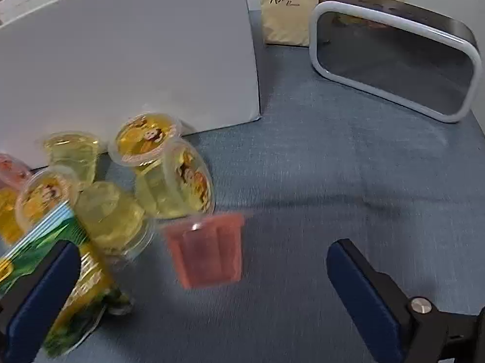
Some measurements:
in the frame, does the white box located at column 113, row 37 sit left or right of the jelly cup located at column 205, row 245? Left
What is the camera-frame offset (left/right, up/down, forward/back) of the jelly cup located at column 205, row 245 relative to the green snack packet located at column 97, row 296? Right by 50 mm, up by 27 mm, forward by 1 mm
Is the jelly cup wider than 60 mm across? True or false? False
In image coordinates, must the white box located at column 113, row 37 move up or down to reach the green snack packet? Down
